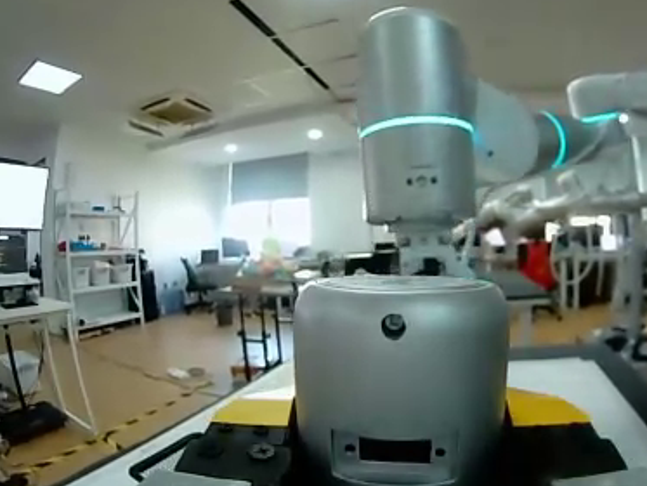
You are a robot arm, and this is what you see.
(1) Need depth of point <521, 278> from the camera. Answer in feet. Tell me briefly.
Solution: The distance between the lens and point <521, 278> is 6.3 ft.
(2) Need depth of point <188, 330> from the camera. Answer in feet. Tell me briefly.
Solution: The distance between the lens and point <188, 330> is 14.0 ft.
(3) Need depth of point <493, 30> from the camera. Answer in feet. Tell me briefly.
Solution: The distance between the lens and point <493, 30> is 7.6 ft.
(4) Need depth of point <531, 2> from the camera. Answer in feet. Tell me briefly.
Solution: The distance between the lens and point <531, 2> is 6.1 ft.
